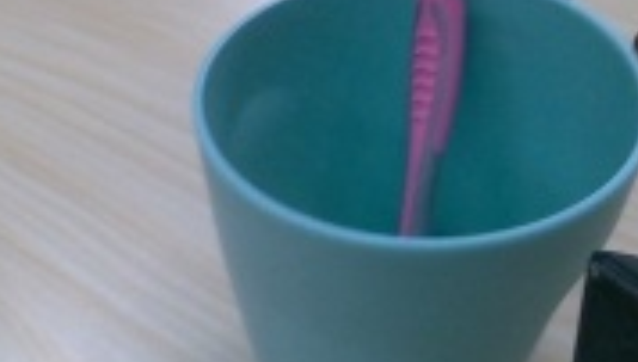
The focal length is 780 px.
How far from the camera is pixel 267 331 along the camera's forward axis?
17.1 cm

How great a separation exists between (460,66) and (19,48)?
24.5 centimetres

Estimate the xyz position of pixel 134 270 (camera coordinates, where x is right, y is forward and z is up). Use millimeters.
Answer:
(-62, 254, -30)

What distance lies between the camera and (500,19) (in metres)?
0.188

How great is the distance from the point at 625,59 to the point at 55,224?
19.1 cm

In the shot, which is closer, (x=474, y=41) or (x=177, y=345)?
(x=474, y=41)

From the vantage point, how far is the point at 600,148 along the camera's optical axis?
172mm

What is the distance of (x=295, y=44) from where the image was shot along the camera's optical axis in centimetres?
18.9

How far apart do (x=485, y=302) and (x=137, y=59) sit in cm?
24.5

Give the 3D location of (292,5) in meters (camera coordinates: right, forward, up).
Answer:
(-0.007, 0.182, 0.040)

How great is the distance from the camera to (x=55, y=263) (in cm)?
25.7

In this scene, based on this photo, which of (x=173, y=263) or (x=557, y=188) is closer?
(x=557, y=188)

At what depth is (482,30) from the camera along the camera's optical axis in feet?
0.628

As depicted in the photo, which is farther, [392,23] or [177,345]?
[177,345]

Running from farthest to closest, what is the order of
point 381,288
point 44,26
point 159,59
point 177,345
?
point 44,26
point 159,59
point 177,345
point 381,288

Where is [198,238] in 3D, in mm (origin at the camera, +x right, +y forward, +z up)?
(-42, 265, -20)

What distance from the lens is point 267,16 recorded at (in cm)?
17.9

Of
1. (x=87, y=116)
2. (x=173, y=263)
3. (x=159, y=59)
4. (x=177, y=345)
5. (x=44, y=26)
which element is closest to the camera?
(x=177, y=345)

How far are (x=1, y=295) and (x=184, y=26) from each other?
165 millimetres

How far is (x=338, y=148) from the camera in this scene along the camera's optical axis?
0.701 ft

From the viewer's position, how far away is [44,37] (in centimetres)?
36.1

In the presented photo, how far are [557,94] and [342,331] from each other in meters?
0.077
